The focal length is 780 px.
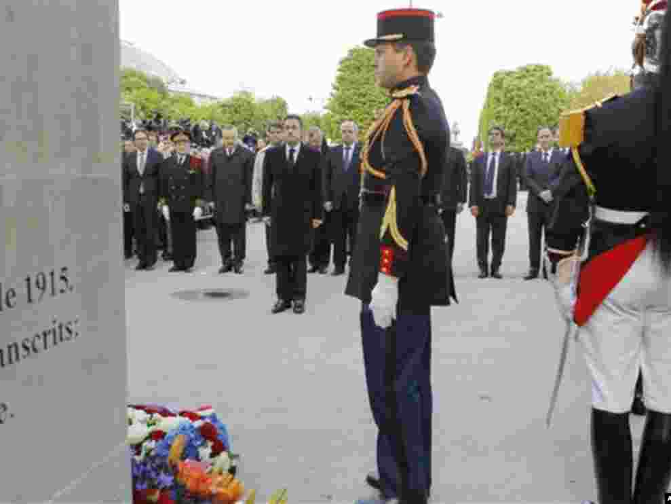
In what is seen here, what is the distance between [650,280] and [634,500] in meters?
0.92

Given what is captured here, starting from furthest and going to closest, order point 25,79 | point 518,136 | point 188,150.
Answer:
point 518,136
point 188,150
point 25,79

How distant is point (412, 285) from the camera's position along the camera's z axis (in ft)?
11.1

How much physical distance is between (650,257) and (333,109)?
58.7 metres

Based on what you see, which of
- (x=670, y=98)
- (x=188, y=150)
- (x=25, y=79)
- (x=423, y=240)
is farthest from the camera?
(x=188, y=150)

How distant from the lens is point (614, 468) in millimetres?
3075

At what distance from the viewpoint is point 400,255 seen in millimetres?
3168

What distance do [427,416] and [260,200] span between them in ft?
20.5

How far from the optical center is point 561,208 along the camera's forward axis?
3.04 metres

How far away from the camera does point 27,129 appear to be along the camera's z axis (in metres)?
2.20

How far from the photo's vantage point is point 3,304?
84.3 inches

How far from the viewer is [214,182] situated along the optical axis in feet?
38.1

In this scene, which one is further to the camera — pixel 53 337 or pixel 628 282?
pixel 628 282

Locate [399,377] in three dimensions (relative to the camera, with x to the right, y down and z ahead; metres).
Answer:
(0.28, 0.54, 3.36)

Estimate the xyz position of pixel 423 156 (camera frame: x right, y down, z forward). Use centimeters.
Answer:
(36, -39, 317)

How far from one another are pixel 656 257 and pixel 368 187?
1.23m

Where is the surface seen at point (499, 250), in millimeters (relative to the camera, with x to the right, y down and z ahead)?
(2335, -15, 11099)

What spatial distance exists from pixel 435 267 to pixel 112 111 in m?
1.53

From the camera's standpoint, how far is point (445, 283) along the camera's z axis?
11.2ft

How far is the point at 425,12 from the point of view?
330 cm

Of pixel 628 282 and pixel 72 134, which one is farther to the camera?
pixel 628 282

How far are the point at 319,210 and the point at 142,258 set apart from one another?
4292mm
